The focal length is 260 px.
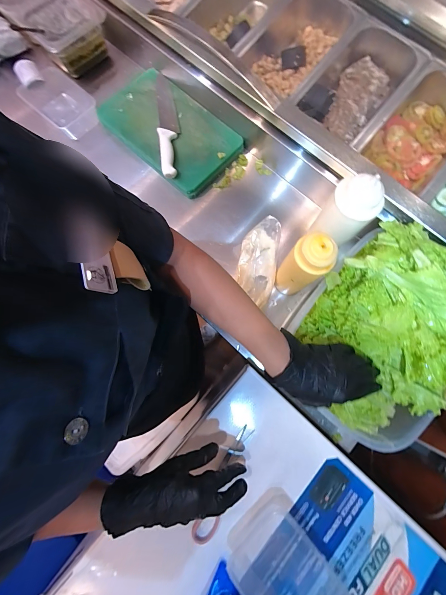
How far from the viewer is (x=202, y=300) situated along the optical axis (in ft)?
1.146

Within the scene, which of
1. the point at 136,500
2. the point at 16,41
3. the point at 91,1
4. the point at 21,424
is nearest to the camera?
the point at 21,424

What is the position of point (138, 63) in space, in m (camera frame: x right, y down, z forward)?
(-0.225, -0.636, 0.672)

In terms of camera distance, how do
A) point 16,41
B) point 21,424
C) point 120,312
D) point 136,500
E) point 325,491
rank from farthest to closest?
point 16,41
point 325,491
point 136,500
point 120,312
point 21,424

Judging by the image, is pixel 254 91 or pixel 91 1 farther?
pixel 91 1

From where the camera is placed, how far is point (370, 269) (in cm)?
39.5

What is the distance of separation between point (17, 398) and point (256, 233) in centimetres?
45.1

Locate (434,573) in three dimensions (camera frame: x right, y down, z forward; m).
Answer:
(0.353, 0.453, 0.447)

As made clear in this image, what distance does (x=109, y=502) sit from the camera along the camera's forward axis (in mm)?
358

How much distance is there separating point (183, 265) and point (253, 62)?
0.586m

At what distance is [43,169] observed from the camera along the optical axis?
7.63 inches

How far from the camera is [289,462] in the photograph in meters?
0.486

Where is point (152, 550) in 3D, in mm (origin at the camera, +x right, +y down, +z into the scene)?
(-117, 431, 497)

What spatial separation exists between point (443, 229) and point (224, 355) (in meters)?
1.018

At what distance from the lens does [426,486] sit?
69.7cm

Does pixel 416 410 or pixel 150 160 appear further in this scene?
pixel 150 160

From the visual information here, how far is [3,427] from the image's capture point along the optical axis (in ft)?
0.582

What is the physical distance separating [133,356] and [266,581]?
0.473 metres

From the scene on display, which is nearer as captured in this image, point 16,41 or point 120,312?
point 120,312

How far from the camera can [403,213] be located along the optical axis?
1.477ft

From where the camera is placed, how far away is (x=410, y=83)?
491mm

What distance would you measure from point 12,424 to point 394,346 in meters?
0.438

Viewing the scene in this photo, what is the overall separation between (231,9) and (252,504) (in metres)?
1.146
